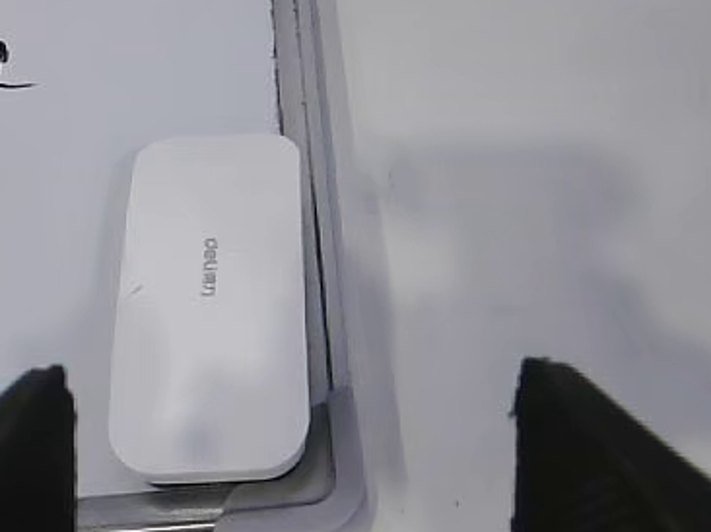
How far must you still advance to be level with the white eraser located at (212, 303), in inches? 6.9
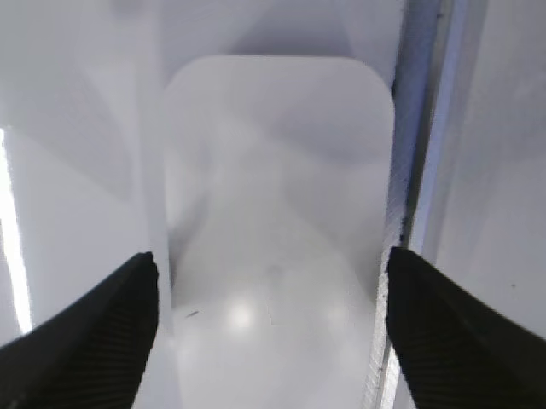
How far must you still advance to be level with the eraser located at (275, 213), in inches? 0.4
